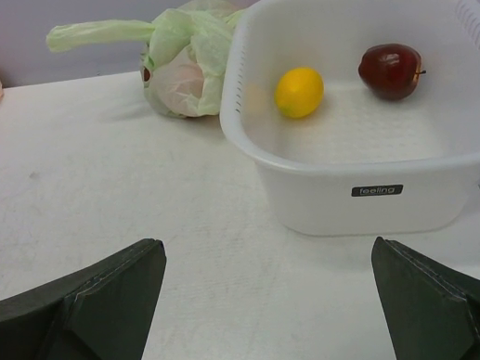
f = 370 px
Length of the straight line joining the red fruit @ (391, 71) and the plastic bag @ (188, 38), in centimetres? around 30.0 cm
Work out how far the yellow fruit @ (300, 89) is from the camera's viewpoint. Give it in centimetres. around 50.6 cm
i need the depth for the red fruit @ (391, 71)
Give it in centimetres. around 50.2 cm
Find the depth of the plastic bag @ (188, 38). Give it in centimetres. around 54.8 cm
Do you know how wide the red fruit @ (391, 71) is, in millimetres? around 85 mm
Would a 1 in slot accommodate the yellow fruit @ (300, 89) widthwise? no
